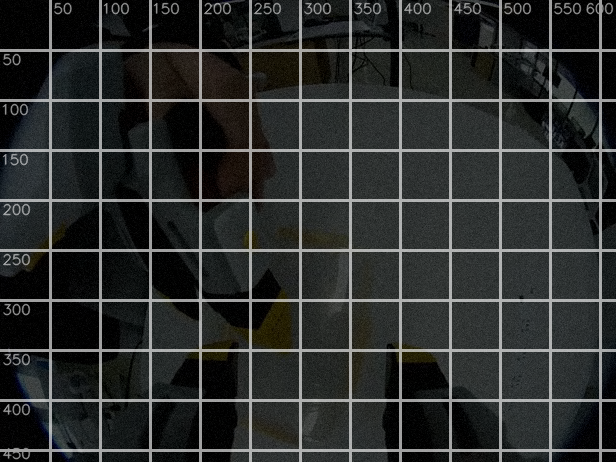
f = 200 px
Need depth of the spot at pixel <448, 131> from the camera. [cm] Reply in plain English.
Looks like 28.7 centimeters.
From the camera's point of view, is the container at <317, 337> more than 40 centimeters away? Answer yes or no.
no
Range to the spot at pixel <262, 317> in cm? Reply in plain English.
Depth: 8.6 centimeters.
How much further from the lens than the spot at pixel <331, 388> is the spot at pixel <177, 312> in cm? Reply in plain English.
Estimated 6.1 centimeters.
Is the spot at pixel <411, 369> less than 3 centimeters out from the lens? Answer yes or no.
no
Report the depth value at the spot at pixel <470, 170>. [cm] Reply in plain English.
24.8 centimeters.
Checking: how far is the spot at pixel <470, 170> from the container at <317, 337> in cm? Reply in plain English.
35.4 centimeters
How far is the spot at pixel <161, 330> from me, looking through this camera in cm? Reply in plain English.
23.7 centimeters, roughly.
